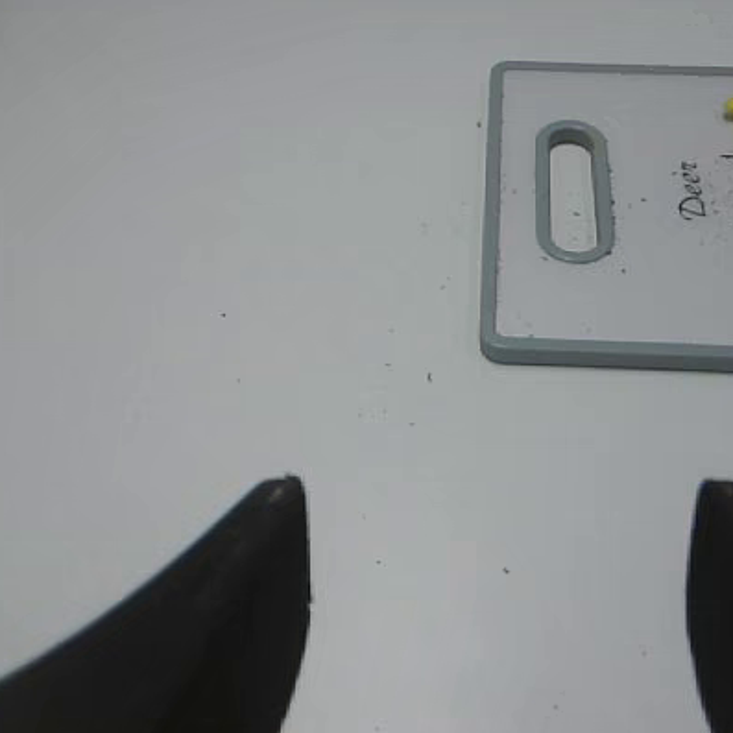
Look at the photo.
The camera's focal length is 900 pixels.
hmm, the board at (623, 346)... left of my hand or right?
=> Right.
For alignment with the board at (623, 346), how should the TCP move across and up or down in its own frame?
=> 63 millimetres to the right and 94 millimetres down.
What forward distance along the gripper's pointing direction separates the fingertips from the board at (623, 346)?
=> ~291 millimetres.
